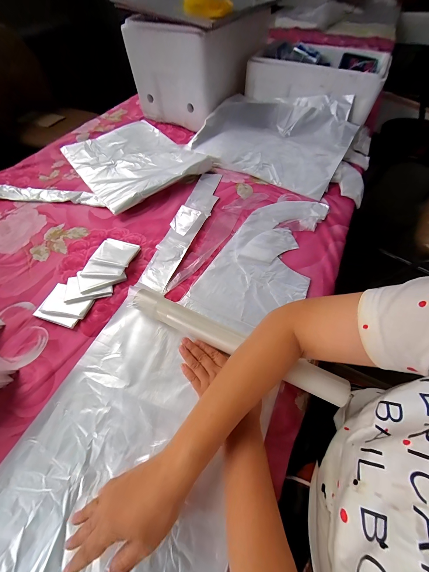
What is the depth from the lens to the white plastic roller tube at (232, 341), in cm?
35.5
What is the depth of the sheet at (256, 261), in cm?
46.9
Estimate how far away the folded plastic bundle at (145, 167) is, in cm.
64.5
